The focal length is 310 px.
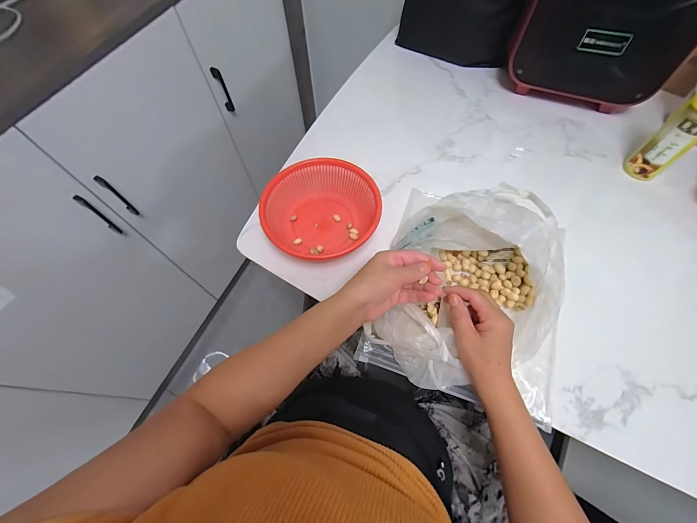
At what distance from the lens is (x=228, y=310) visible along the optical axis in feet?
4.044

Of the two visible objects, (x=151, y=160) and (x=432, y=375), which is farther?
(x=151, y=160)

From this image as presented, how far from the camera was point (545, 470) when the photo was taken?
314 millimetres

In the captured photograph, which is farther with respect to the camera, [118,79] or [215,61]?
[215,61]

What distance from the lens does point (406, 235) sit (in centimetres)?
45.5

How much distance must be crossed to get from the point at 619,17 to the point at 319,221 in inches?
22.56

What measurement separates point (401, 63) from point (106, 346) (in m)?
1.065

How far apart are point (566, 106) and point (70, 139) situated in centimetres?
93.7

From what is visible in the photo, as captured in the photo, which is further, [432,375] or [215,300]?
[215,300]

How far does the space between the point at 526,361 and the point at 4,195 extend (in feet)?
2.646

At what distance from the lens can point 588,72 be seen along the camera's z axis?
0.556 metres

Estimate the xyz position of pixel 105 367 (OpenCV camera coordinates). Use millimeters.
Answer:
(-697, 302, 892)

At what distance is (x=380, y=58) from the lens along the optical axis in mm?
711

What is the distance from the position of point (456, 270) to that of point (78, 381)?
1.012 meters

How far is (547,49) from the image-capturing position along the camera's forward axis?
1.821 ft

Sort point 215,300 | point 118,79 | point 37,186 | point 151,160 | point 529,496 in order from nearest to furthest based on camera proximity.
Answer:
point 529,496, point 37,186, point 118,79, point 151,160, point 215,300

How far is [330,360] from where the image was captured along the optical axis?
584 millimetres

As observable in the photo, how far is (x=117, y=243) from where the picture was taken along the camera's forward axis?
2.395 ft

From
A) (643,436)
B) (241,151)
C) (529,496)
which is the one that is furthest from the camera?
(241,151)

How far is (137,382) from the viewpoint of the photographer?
3.262ft

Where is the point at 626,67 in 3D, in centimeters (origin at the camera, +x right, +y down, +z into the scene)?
(47.5, -33.1, 53.1)

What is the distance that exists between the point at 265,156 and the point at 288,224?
0.688m

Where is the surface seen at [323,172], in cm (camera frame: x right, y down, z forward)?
(-4.1, -14.7, 51.6)
